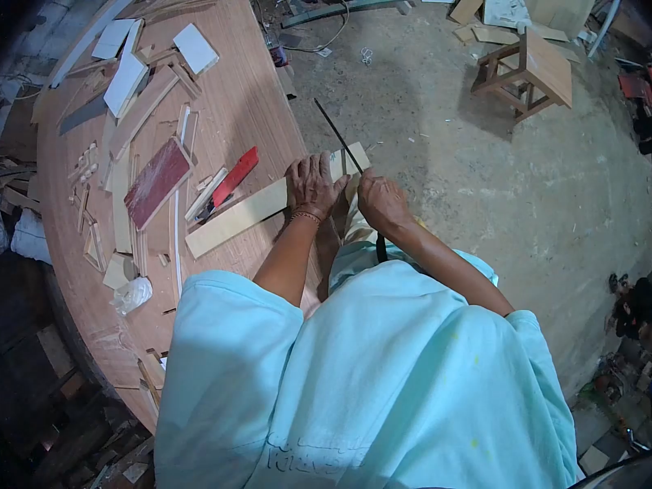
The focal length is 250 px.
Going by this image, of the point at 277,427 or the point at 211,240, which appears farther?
the point at 211,240

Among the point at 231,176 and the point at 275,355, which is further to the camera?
the point at 231,176

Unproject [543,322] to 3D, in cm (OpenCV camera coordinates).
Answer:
(167.3, 59.1, 131.6)

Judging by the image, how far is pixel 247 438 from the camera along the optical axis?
111 millimetres

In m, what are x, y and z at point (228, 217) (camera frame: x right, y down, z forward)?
(-0.193, -0.054, 0.468)

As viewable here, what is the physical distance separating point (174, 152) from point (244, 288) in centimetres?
38.8

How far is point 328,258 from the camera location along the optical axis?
0.487 metres

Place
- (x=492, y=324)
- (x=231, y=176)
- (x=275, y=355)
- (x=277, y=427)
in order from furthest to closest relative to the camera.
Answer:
1. (x=231, y=176)
2. (x=492, y=324)
3. (x=275, y=355)
4. (x=277, y=427)

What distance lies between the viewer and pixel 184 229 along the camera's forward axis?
0.492 meters

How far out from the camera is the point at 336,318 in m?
0.220

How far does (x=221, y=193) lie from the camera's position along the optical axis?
449mm

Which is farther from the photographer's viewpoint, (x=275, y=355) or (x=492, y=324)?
(x=492, y=324)

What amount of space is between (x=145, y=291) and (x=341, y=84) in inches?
47.26

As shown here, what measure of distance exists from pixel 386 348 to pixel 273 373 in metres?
0.088

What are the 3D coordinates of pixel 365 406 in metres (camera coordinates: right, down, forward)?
(0.024, 0.101, 0.132)

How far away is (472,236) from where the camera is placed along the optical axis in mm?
1201

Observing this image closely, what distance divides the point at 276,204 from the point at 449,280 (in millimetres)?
323

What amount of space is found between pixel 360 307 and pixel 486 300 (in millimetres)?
179

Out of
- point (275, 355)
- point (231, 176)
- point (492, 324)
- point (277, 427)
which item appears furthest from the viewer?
point (231, 176)

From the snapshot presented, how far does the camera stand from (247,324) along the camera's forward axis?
0.649 feet

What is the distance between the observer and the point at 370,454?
121 mm

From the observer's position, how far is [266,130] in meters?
0.443

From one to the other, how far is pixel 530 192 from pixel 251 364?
1647 mm
